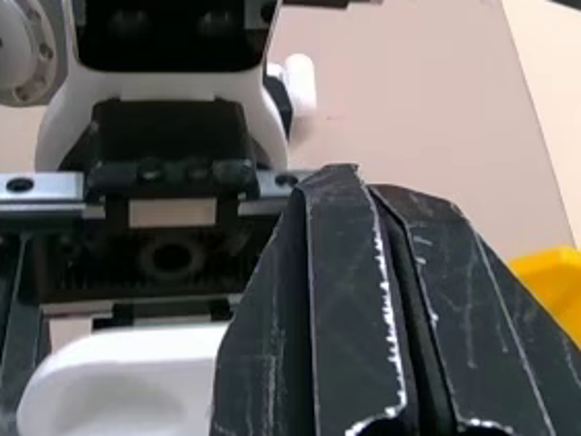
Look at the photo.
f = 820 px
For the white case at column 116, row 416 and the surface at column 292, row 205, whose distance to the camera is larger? Probably the white case at column 116, row 416.
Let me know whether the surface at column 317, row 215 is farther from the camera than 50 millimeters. Yes.
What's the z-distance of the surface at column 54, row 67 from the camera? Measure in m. About 0.261 meters.
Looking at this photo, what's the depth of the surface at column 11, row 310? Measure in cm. Maybe 16.2 centimeters.
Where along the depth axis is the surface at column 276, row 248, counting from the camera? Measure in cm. 7.7 centimeters.
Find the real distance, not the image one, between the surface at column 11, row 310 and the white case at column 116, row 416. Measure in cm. Somewhere around 5.0 centimeters.
